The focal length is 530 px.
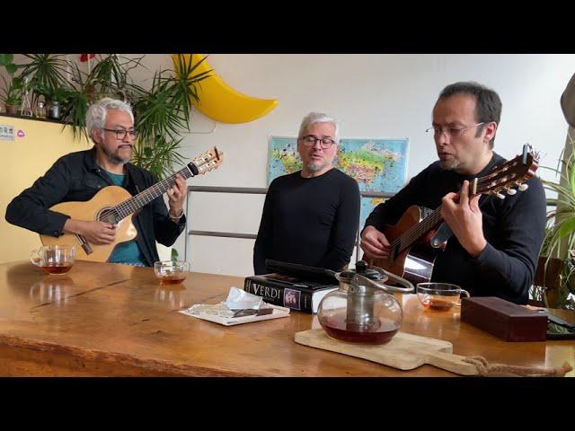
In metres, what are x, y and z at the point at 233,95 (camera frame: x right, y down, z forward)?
(-0.51, -1.12, 4.89)

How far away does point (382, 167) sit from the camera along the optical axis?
14.8 feet

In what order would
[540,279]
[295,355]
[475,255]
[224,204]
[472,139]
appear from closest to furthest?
1. [295,355]
2. [475,255]
3. [472,139]
4. [540,279]
5. [224,204]

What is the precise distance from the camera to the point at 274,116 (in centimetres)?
486

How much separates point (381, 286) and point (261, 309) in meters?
0.43

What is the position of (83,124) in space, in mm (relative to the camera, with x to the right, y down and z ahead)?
(-1674, -747, 4305)

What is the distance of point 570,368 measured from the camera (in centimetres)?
101

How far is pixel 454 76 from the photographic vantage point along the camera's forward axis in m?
4.29

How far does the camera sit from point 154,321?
136cm

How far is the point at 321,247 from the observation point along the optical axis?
2645 millimetres

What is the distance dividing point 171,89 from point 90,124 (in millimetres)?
1915

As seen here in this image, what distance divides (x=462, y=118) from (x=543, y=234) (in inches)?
20.3

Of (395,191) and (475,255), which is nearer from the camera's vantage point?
(475,255)

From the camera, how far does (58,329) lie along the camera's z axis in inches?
50.0

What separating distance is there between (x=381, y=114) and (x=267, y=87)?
3.62 feet

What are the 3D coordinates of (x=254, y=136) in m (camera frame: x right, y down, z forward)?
(-0.31, -0.74, 4.94)

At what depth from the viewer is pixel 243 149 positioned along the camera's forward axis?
499cm

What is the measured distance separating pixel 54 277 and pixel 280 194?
1220 millimetres

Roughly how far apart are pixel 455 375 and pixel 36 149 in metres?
3.78

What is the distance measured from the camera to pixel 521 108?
13.5ft

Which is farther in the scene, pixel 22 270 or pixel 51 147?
pixel 51 147

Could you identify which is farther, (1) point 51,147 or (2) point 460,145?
(1) point 51,147

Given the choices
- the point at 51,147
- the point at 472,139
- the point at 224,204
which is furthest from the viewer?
the point at 224,204
